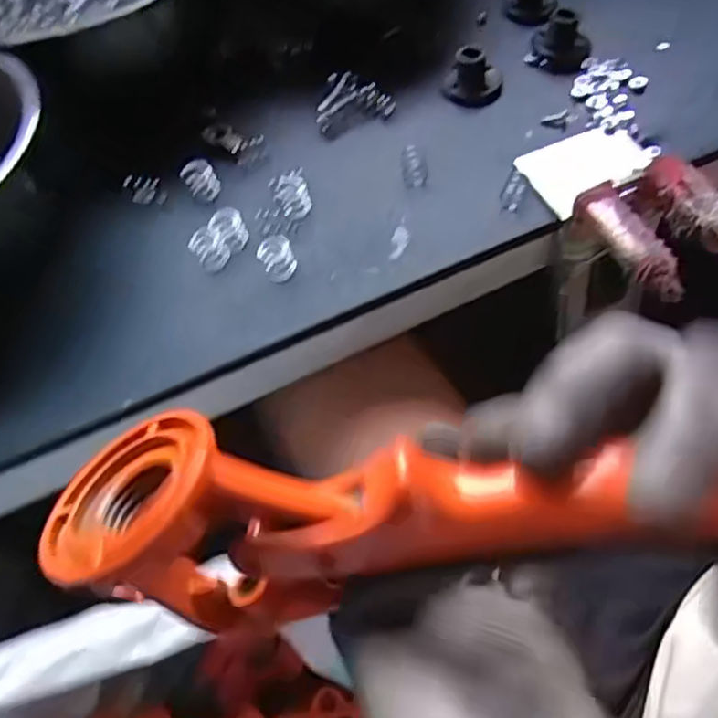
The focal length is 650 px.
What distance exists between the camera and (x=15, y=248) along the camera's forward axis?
39.9 cm

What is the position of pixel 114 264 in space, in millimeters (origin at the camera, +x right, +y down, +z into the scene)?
(-143, -58, 417)

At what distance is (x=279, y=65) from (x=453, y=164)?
0.17 meters

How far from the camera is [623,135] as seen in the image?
398 millimetres

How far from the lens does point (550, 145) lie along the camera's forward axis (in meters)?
0.40

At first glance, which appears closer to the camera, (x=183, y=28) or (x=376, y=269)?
(x=376, y=269)

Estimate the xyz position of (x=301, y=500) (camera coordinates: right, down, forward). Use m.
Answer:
(-0.013, 0.036, 0.174)

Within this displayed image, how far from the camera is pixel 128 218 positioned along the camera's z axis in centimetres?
42.8

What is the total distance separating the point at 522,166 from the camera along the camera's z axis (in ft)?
1.31

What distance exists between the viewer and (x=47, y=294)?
1.331 feet

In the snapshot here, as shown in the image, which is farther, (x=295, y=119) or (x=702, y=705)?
(x=295, y=119)

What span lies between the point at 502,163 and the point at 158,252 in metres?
0.22

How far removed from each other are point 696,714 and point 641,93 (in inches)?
14.61

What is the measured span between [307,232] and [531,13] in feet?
0.85

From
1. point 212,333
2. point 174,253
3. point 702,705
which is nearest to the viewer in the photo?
point 702,705

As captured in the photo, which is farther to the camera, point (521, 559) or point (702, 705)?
point (702, 705)

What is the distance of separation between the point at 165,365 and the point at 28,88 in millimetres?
172

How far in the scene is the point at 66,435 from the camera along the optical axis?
36.2 cm

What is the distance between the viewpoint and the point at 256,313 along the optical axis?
375mm

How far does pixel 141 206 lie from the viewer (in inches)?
16.91

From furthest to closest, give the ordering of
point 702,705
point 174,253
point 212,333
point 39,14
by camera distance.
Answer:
1. point 39,14
2. point 174,253
3. point 212,333
4. point 702,705

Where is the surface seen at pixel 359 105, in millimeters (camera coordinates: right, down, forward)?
(3, -175, 444)

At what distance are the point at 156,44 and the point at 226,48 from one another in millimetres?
44
